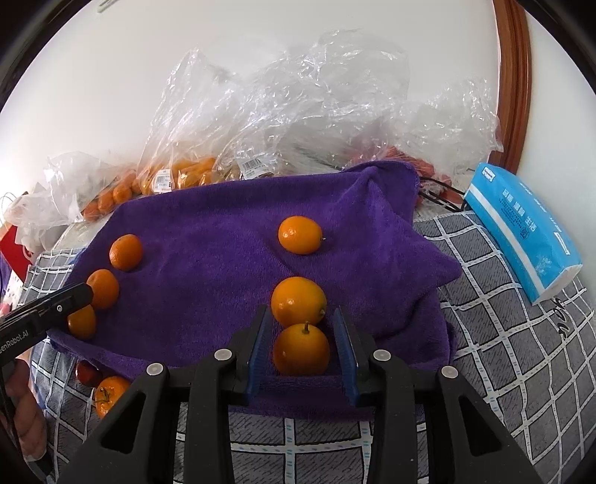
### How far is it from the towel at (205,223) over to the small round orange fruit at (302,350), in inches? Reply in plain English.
Taking depth into account, the towel at (205,223) and the small round orange fruit at (302,350) are 7.5 in apart.

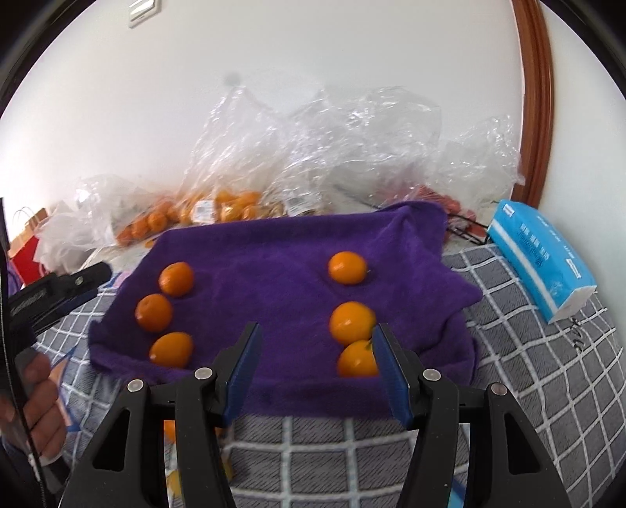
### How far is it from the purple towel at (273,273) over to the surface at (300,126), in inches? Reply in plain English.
Taking depth into account, the purple towel at (273,273) and the surface at (300,126) are 9.0 in apart.

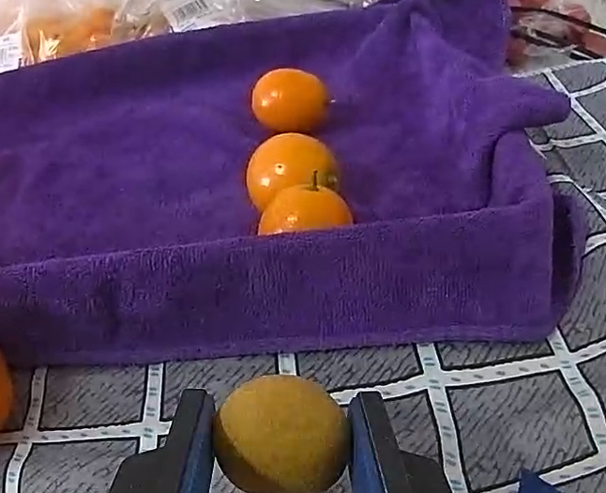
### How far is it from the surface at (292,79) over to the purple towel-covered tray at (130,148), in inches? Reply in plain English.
Taking depth into account, the surface at (292,79) and the purple towel-covered tray at (130,148) are 3.6 in apart.

